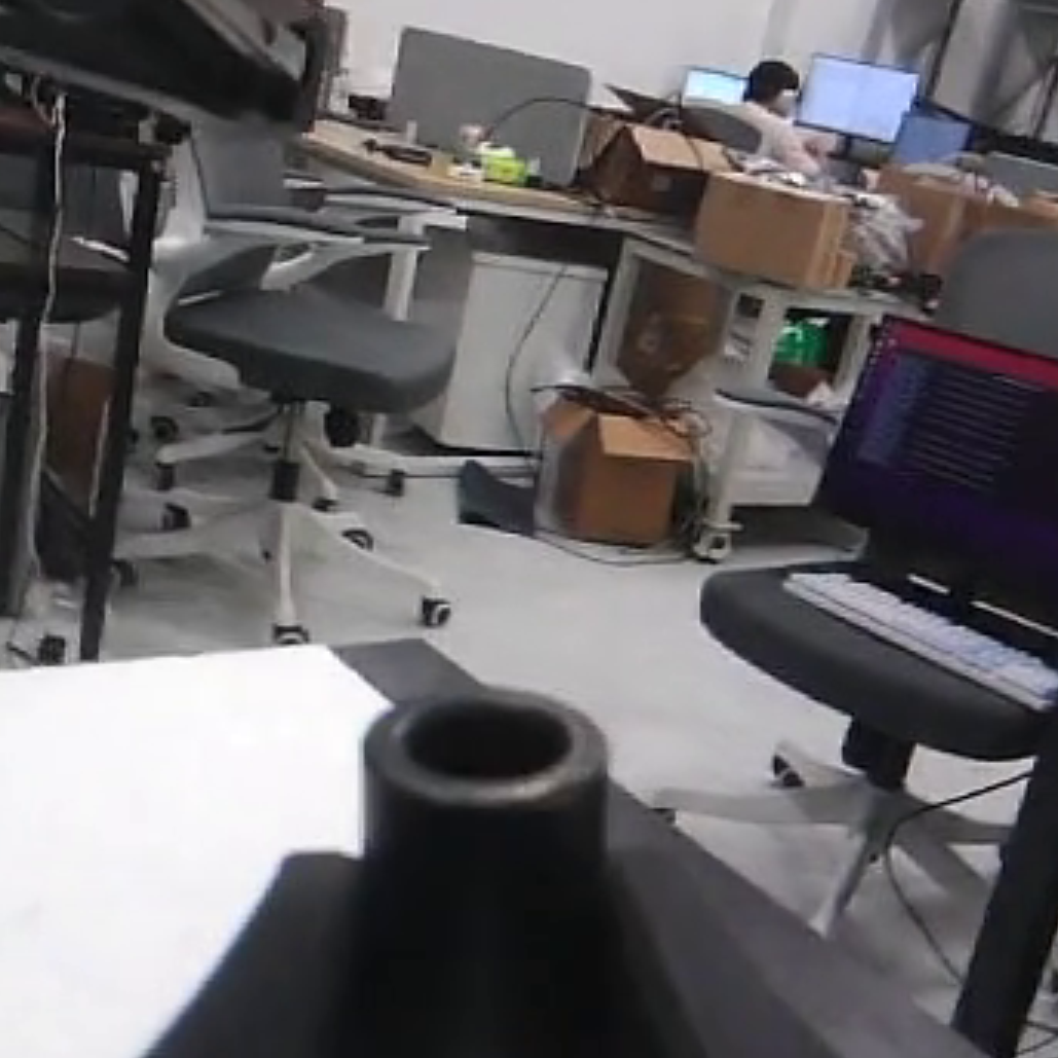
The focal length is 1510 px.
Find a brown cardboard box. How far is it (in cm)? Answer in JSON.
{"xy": [766, 229], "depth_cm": 350.1}
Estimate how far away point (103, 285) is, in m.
2.213
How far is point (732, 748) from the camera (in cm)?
268.8
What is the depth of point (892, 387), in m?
2.245
